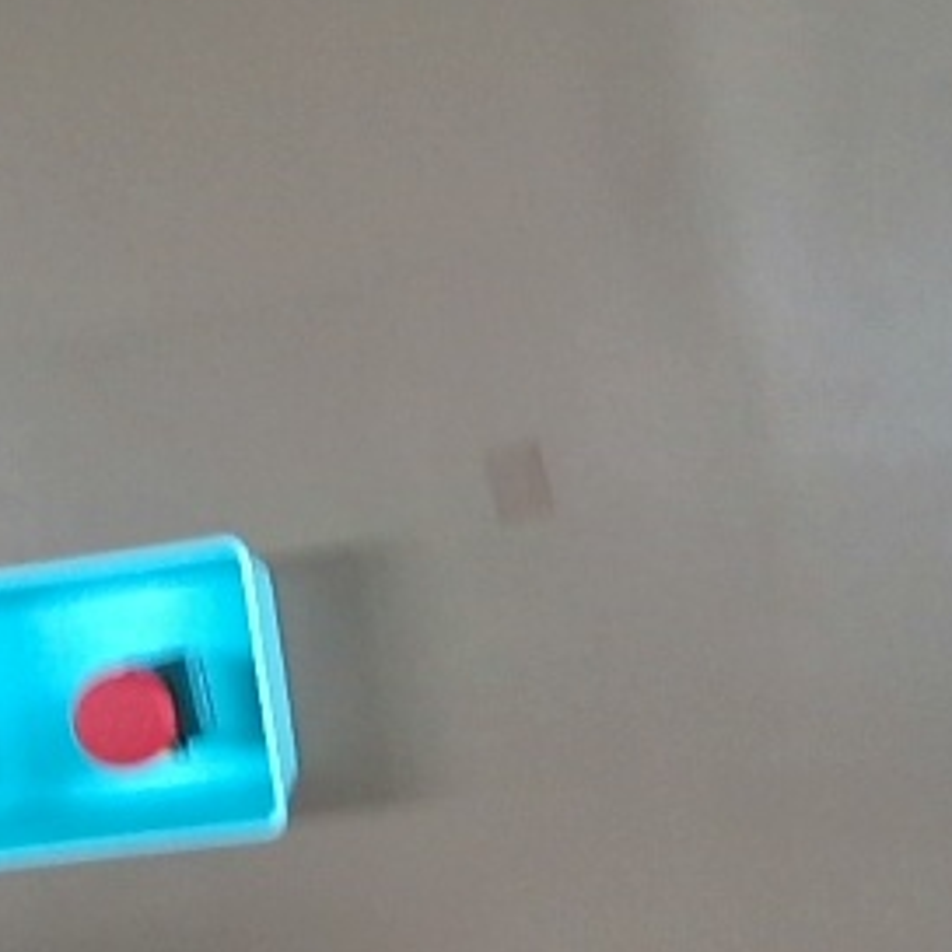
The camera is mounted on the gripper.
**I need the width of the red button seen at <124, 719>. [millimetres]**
About 39 millimetres across.

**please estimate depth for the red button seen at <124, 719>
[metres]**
I'd say 0.515 metres.

